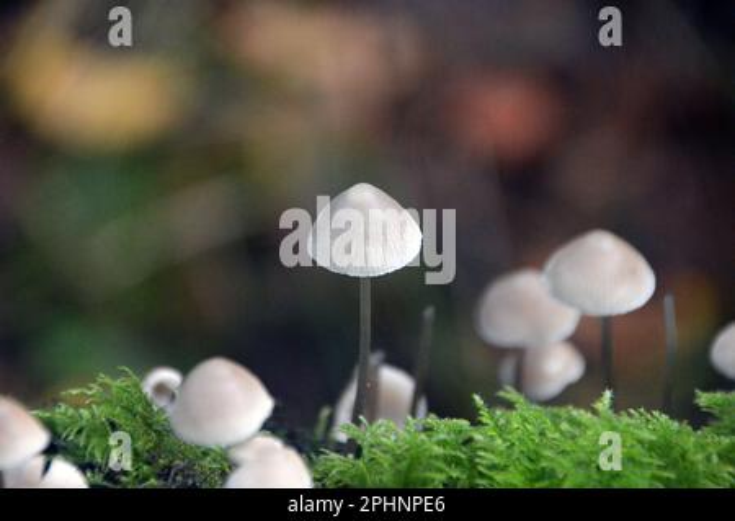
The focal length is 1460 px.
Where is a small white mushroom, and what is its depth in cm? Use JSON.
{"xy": [601, 283], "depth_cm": 28.4}
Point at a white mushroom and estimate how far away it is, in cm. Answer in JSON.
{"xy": [365, 253], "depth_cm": 25.4}
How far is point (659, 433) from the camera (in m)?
0.234
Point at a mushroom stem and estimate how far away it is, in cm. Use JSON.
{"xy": [363, 350], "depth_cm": 26.3}
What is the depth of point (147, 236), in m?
0.417
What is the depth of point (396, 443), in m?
0.233
